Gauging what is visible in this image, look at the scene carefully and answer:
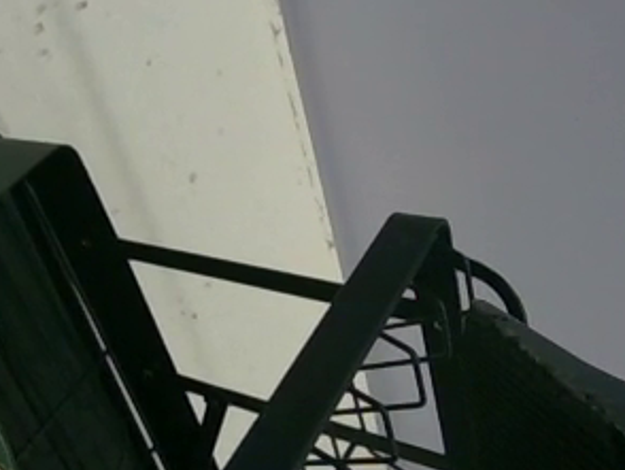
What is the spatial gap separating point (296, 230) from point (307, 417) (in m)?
0.536

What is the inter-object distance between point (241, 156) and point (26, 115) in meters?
0.224

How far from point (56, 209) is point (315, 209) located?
401 mm

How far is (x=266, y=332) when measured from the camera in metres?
0.739

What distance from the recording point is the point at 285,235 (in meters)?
0.743

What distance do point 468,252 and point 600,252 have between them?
0.119m

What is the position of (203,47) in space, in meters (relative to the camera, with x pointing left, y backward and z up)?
(0.080, -0.598, 0.136)

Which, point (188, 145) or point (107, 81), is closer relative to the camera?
point (107, 81)

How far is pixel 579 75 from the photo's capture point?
613mm

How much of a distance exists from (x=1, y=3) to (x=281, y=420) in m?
0.320

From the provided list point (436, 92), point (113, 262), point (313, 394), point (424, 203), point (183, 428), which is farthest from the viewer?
point (424, 203)

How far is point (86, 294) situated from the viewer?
0.447m

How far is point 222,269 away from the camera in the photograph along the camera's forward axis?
36.5 cm

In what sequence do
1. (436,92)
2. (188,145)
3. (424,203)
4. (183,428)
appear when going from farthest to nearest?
(424,203), (436,92), (188,145), (183,428)

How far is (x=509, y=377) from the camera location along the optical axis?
120 millimetres

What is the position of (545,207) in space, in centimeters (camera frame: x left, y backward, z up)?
(-19.3, -70.2, 2.3)

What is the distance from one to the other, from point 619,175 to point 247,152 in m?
0.290

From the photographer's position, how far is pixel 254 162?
2.227 feet

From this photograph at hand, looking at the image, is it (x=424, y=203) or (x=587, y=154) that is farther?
(x=424, y=203)

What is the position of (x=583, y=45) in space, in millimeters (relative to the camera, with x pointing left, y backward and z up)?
(-191, -596, 134)

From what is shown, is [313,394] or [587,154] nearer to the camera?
[313,394]

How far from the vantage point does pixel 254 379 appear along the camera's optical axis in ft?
2.403

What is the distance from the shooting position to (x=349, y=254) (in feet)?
2.780
